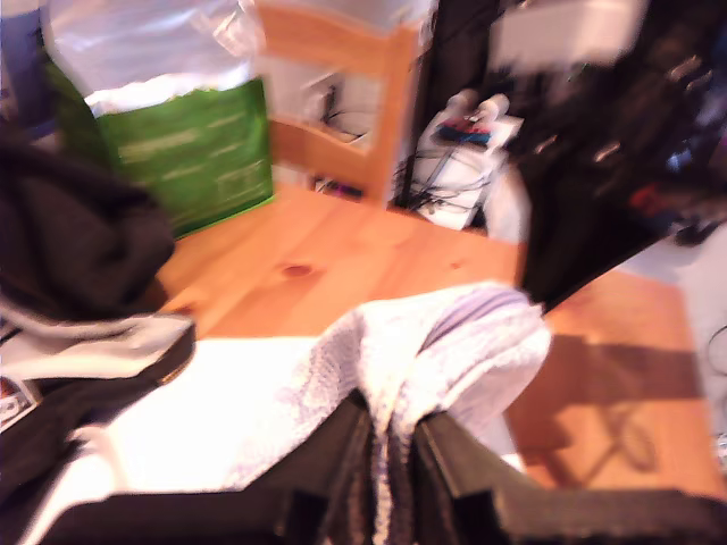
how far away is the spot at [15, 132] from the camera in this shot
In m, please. Depth: 0.351 m.
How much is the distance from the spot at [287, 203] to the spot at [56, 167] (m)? I'd say 0.246 m.
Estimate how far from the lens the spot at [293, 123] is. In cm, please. Maybe 67.6 cm.
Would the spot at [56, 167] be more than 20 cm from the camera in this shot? yes
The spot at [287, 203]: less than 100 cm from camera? yes
